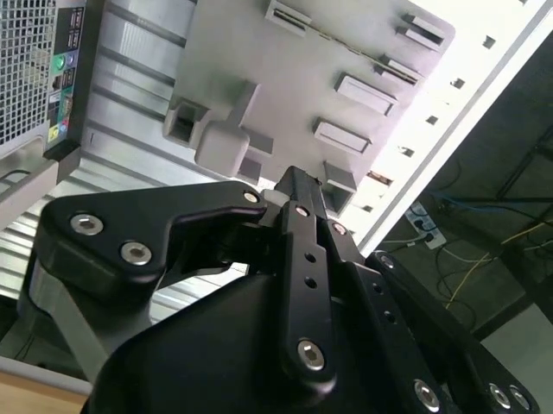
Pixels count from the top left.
(1) Please tell me the depth of pixel 536,187 as seen from the camera. In mm, please.
Solution: 1255
(2) Is pixel 519,321 in front of pixel 359,210, as seen from the camera?
Solution: No.
(3) Estimate depth: pixel 64,257. In mm, please.
Solution: 69
(4) What's the depth of pixel 184,378 in this frame (mm)?
Solution: 58
